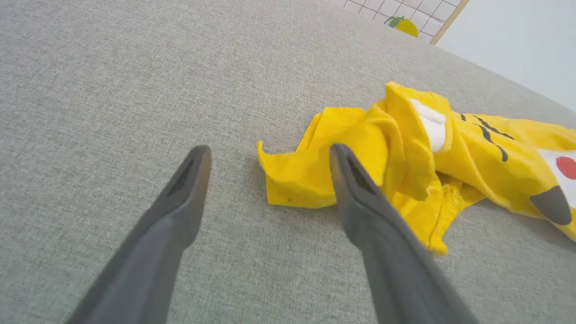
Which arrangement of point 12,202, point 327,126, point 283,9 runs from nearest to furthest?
point 12,202
point 327,126
point 283,9

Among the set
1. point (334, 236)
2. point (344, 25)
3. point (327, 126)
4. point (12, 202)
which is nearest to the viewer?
point (12, 202)

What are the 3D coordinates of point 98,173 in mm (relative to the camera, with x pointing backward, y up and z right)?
(-145, -6, -96)

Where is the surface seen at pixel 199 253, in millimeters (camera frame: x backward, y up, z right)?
(-146, -44, -42)

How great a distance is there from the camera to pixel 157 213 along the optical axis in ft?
0.250

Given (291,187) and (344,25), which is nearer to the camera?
(291,187)

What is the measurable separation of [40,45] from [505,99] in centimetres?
47.2

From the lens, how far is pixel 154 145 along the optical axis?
16.3 centimetres

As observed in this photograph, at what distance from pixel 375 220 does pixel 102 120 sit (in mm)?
155

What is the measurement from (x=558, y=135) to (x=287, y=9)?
28.1 centimetres

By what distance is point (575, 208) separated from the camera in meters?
0.224

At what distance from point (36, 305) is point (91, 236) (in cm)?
3.2

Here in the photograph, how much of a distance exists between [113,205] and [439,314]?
0.138 metres

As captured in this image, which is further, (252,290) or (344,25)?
(344,25)

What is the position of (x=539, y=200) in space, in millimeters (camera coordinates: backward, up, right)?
(-218, -26, 170)

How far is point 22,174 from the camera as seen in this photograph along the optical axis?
0.132 m

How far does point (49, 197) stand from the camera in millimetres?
132

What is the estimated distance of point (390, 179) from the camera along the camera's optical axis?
0.152 meters

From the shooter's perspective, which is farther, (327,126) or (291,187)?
(327,126)

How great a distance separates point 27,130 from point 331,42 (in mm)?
262

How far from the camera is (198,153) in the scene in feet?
0.326

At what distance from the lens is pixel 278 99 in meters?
0.218

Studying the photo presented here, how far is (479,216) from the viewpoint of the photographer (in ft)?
0.732
